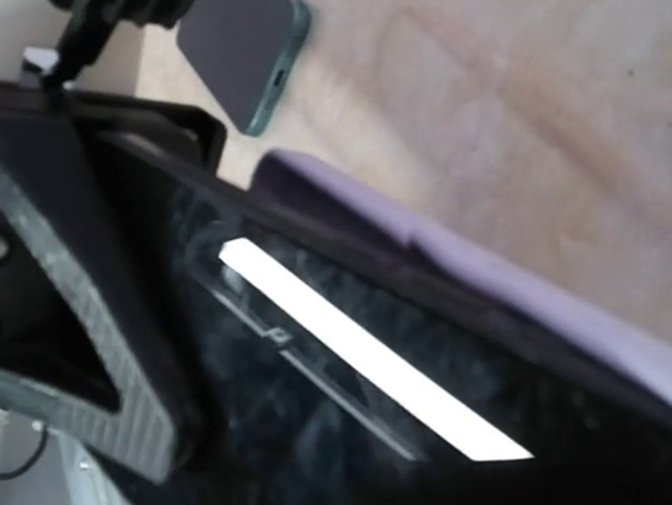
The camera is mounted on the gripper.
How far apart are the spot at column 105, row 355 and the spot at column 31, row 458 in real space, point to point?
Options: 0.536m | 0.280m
0.536m
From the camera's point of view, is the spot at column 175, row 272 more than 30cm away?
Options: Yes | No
No
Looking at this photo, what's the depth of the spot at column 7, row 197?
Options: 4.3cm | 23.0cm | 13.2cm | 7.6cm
13.2cm
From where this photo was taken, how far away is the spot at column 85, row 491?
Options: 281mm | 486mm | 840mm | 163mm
486mm
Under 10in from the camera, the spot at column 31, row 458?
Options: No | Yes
No
